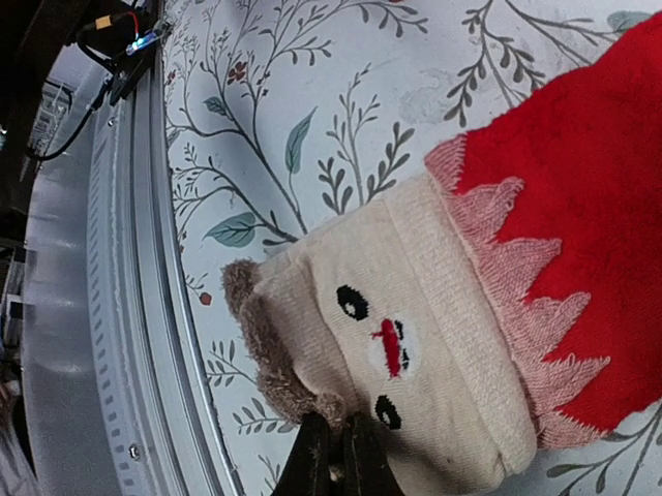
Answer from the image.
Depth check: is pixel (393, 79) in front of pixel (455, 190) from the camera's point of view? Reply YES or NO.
NO.
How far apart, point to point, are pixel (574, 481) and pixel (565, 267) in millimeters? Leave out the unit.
57
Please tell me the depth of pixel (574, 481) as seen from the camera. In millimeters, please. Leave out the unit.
61
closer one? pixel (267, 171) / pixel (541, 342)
pixel (541, 342)
